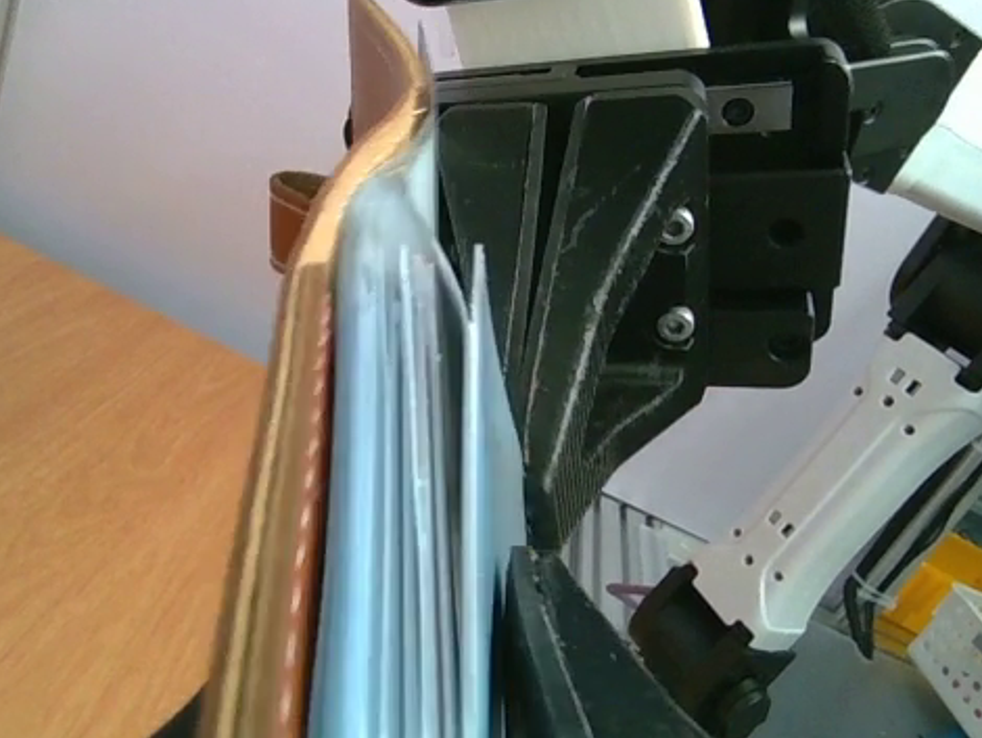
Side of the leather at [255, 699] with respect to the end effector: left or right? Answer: left
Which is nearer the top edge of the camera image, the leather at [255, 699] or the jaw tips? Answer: the jaw tips
